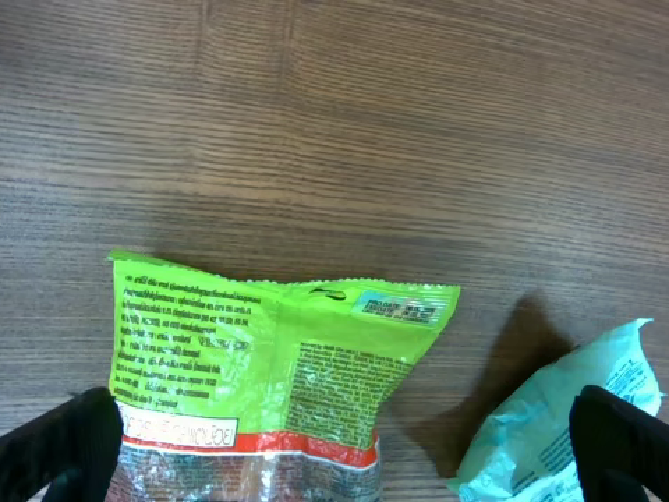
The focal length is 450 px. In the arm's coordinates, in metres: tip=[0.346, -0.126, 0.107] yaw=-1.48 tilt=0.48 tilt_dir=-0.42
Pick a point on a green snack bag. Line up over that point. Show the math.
Green snack bag: at (261, 364)
Spot straight below the gripper: (290, 326)
Error right in the picture ≈ -0.012 m
Error up in the picture ≈ -0.015 m
Picture right, in the arm's axes = (cos(yaw), sin(yaw)) = (cos(-1.48), sin(-1.48)) = (0.091, -0.996)
Picture up, in the arm's axes = (-sin(yaw), cos(yaw)) = (0.996, 0.091)
Move = error right × picture right + error up × picture up = -0.012 × (0.091, -0.996) + (-0.015) × (0.996, 0.091) = (-0.016, 0.011) m
New position = tip + move = (0.346, -0.126) + (-0.016, 0.011) = (0.330, -0.115) m
Distance to move = √((-0.016)² + 0.011²) = 0.019 m
Lined up to begin with (within 0.02 m)? 0.019 < 0.02, so yes
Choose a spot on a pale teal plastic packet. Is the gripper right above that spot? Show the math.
Pale teal plastic packet: at (519, 466)
Spot straight below the gripper: (290, 326)
Error right in the picture ≈ 0.108 m
Error up in the picture ≈ -0.072 m
Picture right, in the arm's axes = (cos(yaw), sin(yaw)) = (cos(-1.48), sin(-1.48)) = (0.091, -0.996)
Picture up, in the arm's axes = (-sin(yaw), cos(yaw)) = (0.996, 0.091)
Move = error right × picture right + error up × picture up = 0.108 × (0.091, -0.996) + (-0.072) × (0.996, 0.091) = (-0.062, -0.114) m
New position = tip + move = (0.346, -0.126) + (-0.062, -0.114) = (0.284, -0.240) m
Distance to move = √((-0.062)² + (-0.114)²) = 0.130 m
Lined up (within 0.02 m)? 0.130 ≥ 0.02, so no
